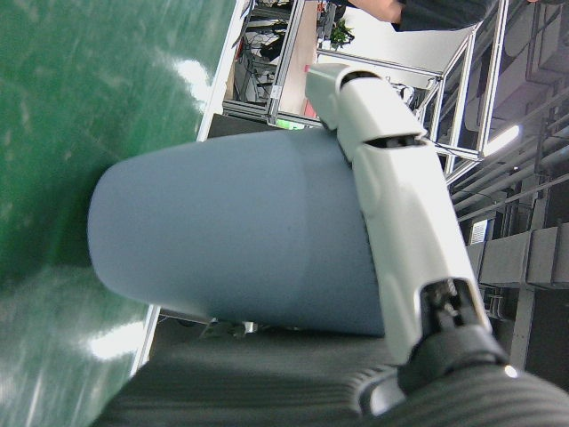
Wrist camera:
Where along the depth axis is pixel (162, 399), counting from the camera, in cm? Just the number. 8.9
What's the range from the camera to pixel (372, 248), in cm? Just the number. 9.9
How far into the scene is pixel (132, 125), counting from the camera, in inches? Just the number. 6.7
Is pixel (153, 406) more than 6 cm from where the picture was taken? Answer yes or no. yes
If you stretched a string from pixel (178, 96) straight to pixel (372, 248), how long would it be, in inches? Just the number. 6.2
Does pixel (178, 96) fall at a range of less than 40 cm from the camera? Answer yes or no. yes
